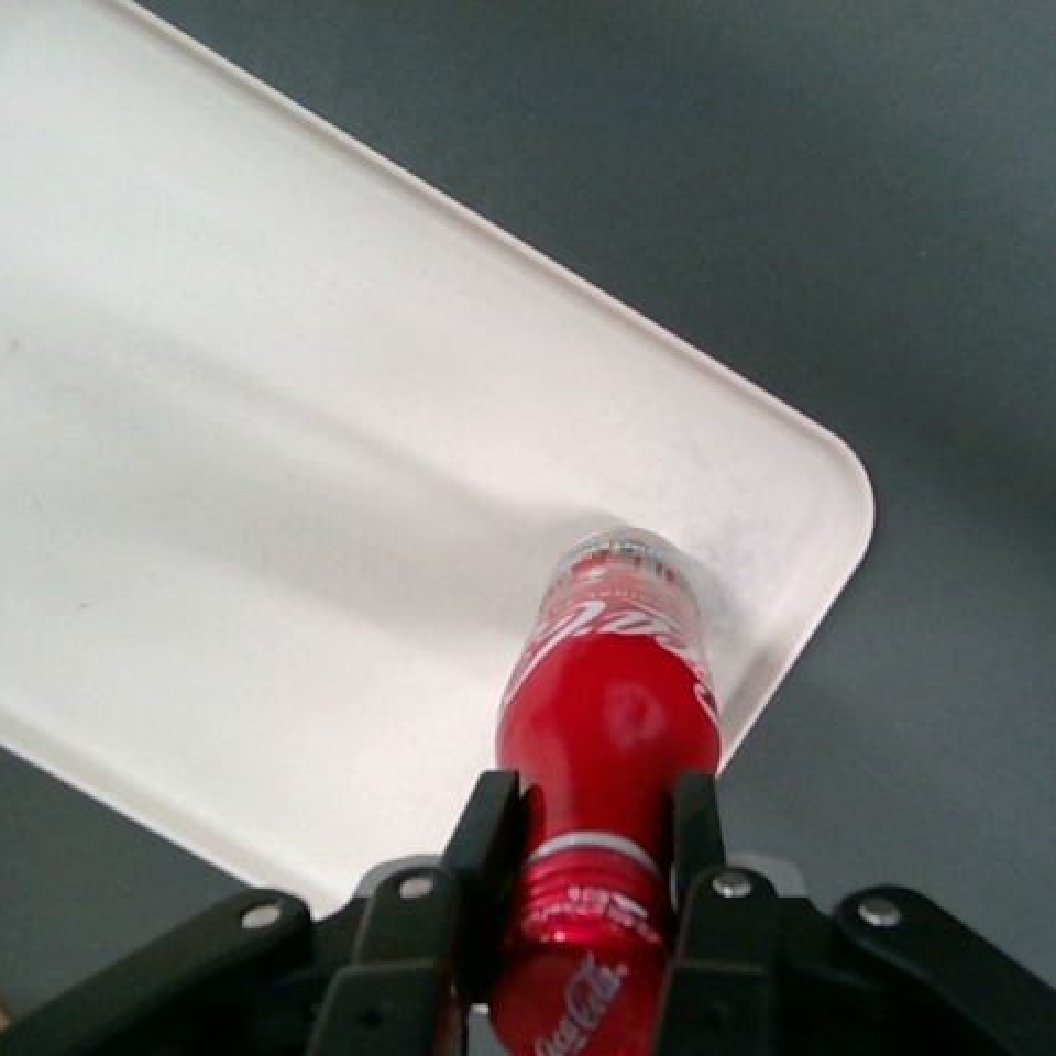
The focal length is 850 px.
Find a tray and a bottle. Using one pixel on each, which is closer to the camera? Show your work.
Tray: pixel (278, 430), depth ≈ 31.8 cm
Bottle: pixel (610, 702), depth ≈ 16.5 cm
Depths: 16.5 < 31.8
Closer to the camera: bottle
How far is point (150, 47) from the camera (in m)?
0.299
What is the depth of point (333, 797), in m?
0.339
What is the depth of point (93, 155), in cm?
30.4
